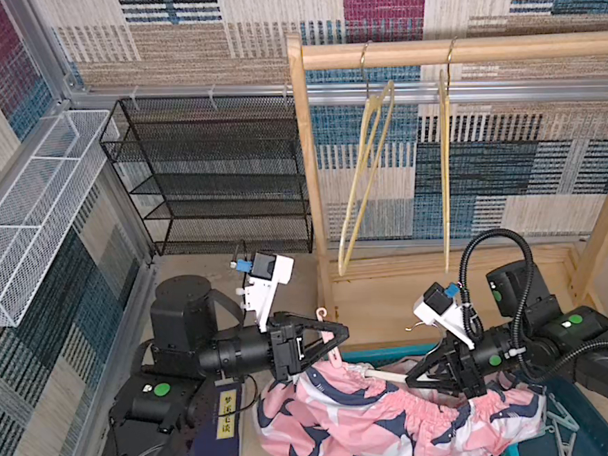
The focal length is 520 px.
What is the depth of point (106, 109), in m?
0.916
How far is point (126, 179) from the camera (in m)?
1.114
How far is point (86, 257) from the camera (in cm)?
103.5
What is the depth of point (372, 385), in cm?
73.1
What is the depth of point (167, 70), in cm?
93.0
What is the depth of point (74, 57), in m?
0.910
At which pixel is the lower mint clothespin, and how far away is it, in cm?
(561, 414), 94.1 cm
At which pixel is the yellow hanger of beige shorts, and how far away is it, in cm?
(364, 176), 113.5 cm
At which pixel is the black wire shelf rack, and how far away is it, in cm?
(206, 175), 111.6 cm
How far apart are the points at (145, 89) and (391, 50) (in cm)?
52.5
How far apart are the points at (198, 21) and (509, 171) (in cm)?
66.6
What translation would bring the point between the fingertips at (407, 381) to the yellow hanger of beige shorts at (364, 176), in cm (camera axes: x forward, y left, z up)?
40.0, 7.1, 37.8
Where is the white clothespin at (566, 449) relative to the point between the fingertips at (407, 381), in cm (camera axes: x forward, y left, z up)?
16.3, -28.0, -14.3
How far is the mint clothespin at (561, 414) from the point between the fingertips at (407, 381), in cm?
36.5
